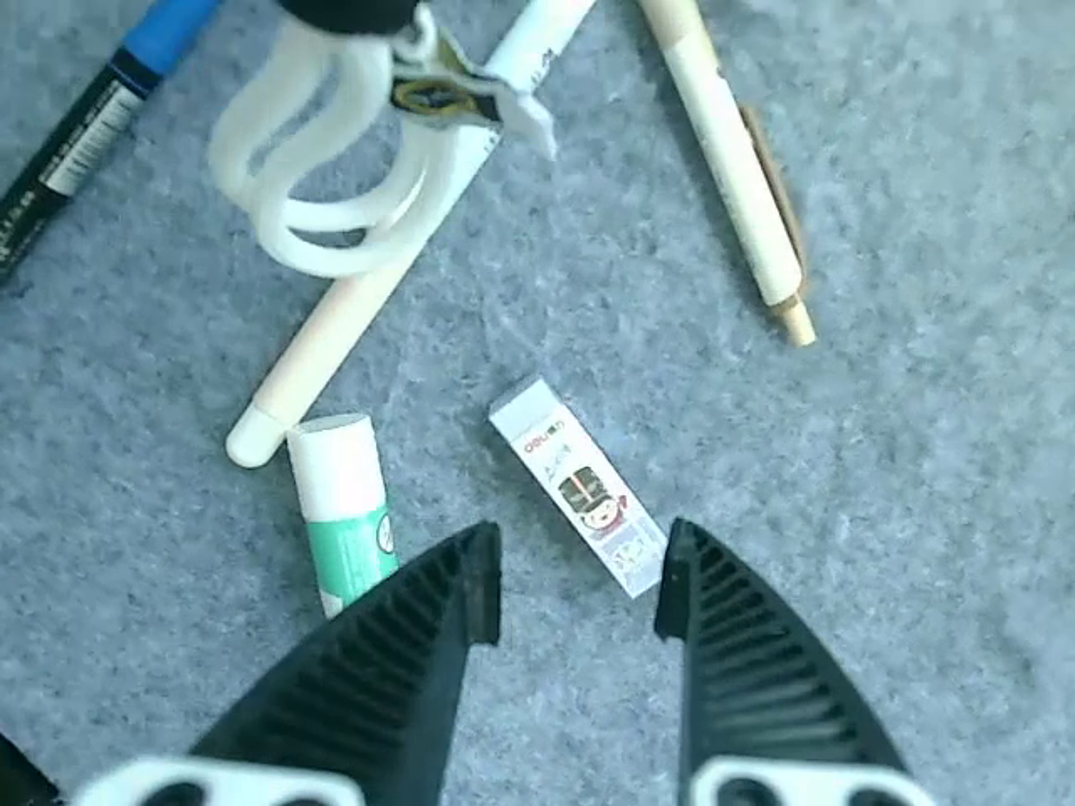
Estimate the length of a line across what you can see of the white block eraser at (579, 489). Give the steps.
Real span ≈ 1.7 cm
Endpoints: (558, 506), (612, 464)
Apparent span = √((612 − 558)² + (506 − 464)²) = 68 px
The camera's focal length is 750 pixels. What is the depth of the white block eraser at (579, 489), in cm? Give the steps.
Depth = focal length × real span ÷ apparent span = 750 × 1.7 ÷ 68 = 18.8 cm
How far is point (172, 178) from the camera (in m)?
0.18
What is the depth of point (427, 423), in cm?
19.3
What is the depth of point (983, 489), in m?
0.21
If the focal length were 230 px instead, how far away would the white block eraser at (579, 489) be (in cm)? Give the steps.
Depth = focal length × real span ÷ apparent span = 230 × 1.7 ÷ 68 = 5.8 cm
